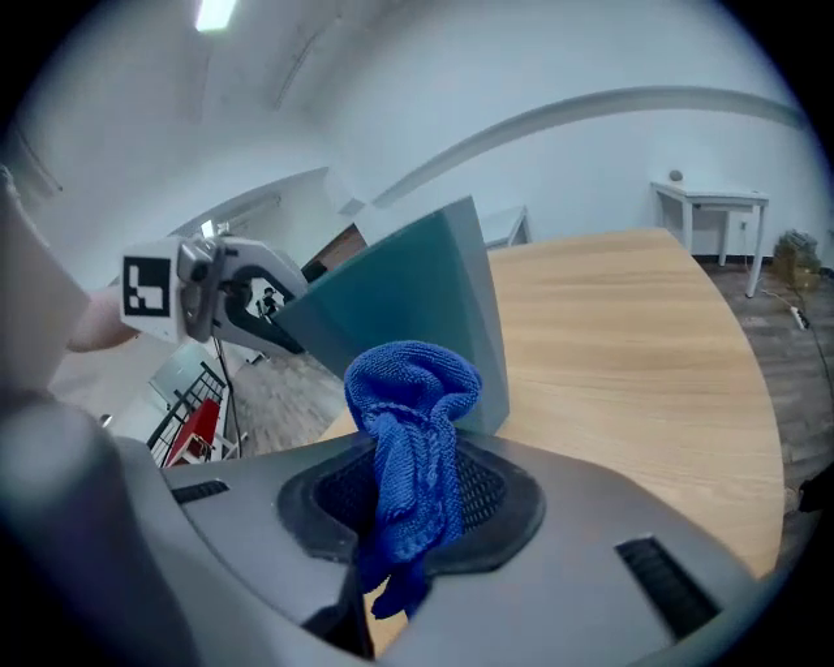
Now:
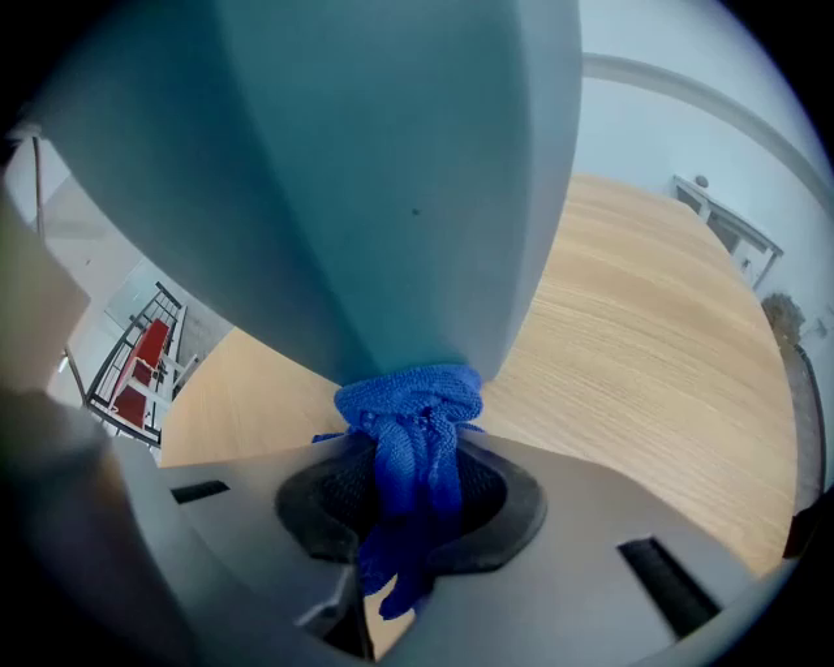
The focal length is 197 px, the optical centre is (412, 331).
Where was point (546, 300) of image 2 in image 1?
[547, 380]
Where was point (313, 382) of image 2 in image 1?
hidden
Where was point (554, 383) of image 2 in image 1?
[556, 426]
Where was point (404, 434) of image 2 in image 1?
on the gripper
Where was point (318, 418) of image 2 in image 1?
hidden
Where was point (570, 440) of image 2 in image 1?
[568, 453]
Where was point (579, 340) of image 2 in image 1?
[568, 400]
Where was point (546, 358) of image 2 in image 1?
[550, 415]
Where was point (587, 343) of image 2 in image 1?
[573, 401]
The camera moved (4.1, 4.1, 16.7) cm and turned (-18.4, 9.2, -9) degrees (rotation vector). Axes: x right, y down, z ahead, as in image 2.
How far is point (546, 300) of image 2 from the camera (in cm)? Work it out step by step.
Match in image 1: (547, 380)
Lens distortion: too large to triangulate
Depth: about 15.8 cm
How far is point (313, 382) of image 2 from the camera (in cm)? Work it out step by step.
Match in image 1: hidden, so can't triangulate
Depth: about 19.1 cm
